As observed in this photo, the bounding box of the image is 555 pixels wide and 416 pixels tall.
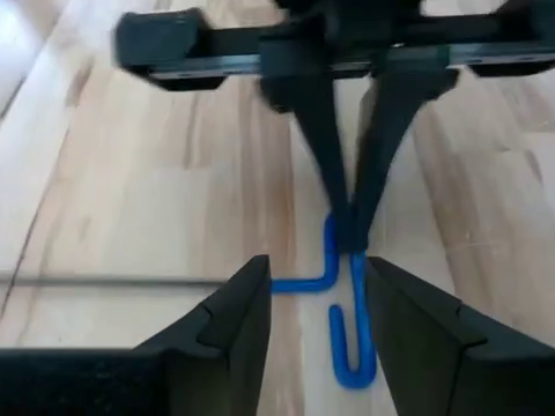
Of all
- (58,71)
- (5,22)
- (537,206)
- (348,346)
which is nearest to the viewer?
(348,346)

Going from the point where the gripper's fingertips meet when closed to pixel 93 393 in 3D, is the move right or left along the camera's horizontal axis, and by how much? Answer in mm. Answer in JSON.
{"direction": "left", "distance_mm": 30}

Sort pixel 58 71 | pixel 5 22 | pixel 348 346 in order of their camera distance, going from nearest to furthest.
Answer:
pixel 348 346, pixel 58 71, pixel 5 22

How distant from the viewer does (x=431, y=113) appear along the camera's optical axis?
220 millimetres

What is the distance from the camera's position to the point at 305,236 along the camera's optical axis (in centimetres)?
17.9

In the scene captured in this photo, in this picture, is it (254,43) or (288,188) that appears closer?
(254,43)

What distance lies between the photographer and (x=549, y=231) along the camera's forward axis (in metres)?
0.174

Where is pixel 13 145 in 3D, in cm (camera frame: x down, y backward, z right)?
(-3.7, -22.3, -15.6)

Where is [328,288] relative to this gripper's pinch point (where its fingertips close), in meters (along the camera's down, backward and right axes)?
(0.016, -0.055, 0.010)

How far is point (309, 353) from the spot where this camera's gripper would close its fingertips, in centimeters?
5.7

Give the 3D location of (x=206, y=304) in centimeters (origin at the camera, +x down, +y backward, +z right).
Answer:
(1.9, -7.4, -1.4)

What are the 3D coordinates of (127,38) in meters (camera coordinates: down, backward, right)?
(-0.065, -0.143, -0.057)

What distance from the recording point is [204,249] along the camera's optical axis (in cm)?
17.8

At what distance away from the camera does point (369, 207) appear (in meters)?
0.176

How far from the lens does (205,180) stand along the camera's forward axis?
0.200 m

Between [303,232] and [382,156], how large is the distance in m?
0.051

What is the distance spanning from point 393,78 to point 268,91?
52 mm

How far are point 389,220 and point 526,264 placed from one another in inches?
2.49

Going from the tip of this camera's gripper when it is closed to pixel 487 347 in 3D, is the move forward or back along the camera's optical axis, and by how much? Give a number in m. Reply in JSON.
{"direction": "back", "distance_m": 0.051}

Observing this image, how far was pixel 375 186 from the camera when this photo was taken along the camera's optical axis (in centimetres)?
17.4

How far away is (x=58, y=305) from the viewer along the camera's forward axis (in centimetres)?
16.6

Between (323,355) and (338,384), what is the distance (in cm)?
1.2

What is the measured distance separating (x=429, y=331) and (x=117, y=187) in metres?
0.178

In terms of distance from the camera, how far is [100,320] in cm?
16.2

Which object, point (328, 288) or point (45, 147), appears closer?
point (328, 288)

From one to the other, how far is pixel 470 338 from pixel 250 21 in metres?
0.279

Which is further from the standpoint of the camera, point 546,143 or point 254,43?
point 546,143
